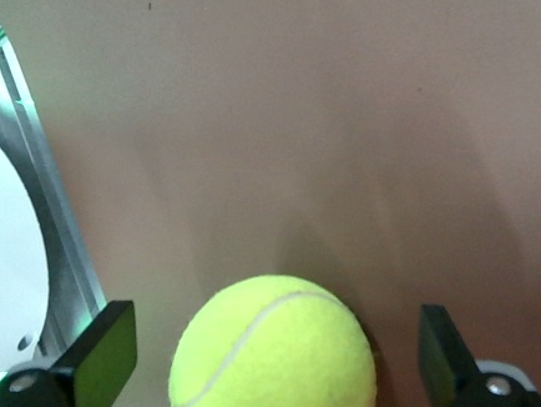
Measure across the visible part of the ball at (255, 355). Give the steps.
Actual span ≈ 6.0 cm
Edge pixels: (175, 355), (372, 355)
Span in pixels = 372 - 175 = 197 px
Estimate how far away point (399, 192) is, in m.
0.162
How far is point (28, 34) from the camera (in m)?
0.236
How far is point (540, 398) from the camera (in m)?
0.107
